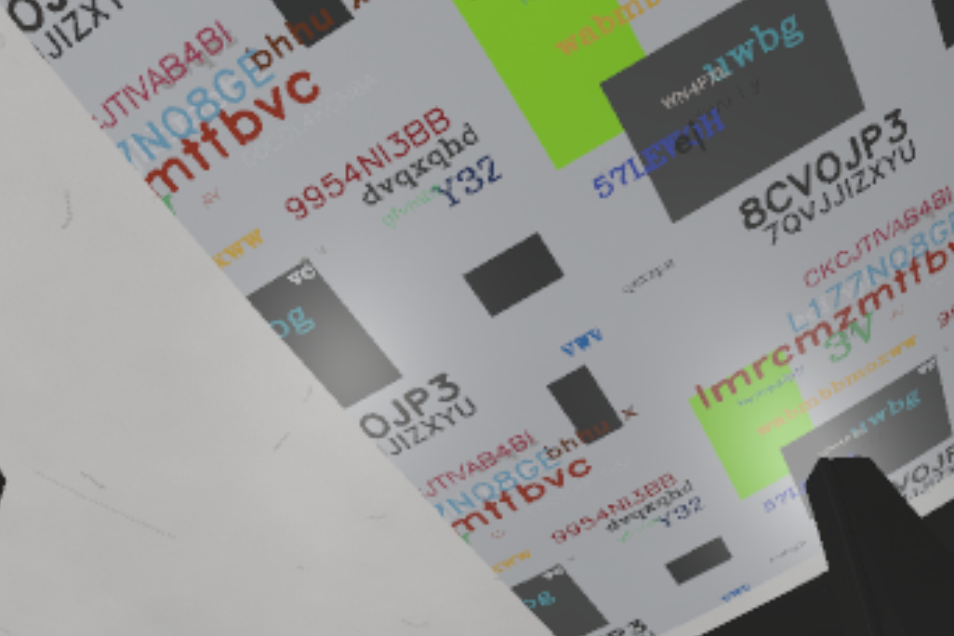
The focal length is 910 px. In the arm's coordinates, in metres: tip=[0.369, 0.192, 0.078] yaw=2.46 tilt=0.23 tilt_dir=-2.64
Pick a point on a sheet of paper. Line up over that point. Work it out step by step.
Sheet of paper: at (584, 62)
Going straight down, the gripper lands at: (366, 168)
Offset right in the image ≈ 0.045 m
Offset up in the image ≈ 0.024 m
Image right, in the arm's axes = (cos(yaw), sin(yaw)) = (cos(2.46), sin(2.46)) = (-0.777, 0.630)
Image up, in the arm's axes = (-sin(yaw), cos(yaw)) = (-0.630, -0.777)
Move = offset right × image right + offset up × image up = 0.045 × (-0.777, 0.630) + 0.024 × (-0.630, -0.777) = (-0.050, 0.010) m
Target = tip + move = (0.369, 0.192) + (-0.050, 0.010) = (0.319, 0.202) m
Length of the move = √((-0.050)² + 0.010²) = 0.051 m
Already lined up (within 0.02 m)? 0.051 ≥ 0.02, so no
